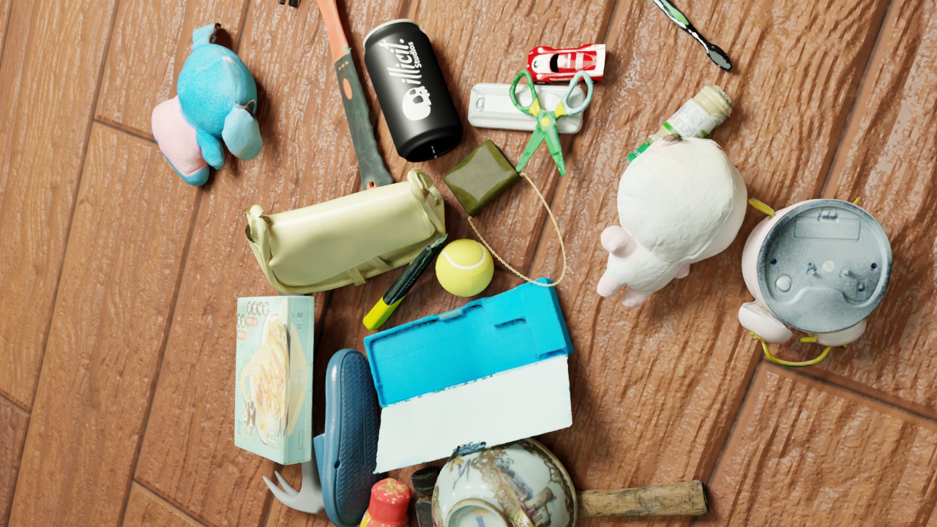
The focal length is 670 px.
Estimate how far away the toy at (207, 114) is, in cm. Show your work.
Endpoints: (205, 25), (205, 183)
True span ≈ 21.2 cm
Span in the image = 183 − 25 = 158 px
Depth = focal length × true span / span in the image = 670 × 21.2 / 158 = 89.9 cm
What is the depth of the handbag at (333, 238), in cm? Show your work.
Endpoints: (254, 257), (444, 213)
True span ≈ 22.1 cm
Span in the image = √((444 − 254)² + (257 − 213)²) = 195 px
Depth = focal length × true span / span in the image = 670 × 22.1 / 195 = 75.9 cm
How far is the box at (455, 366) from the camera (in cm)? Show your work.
Endpoints: (377, 398), (572, 349)
True span ≈ 22.7 cm
Span in the image = √((572 − 377)² + (398 − 349)²) = 201 px
Depth = focal length × true span / span in the image = 670 × 22.7 / 201 = 75.7 cm
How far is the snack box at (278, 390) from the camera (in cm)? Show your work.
Endpoints: (276, 295), (273, 461)
True span ≈ 20.5 cm
Span in the image = √((276 − 273)² + (461 − 295)²) = 166 px
Depth = focal length × true span / span in the image = 670 × 20.5 / 166 = 82.7 cm
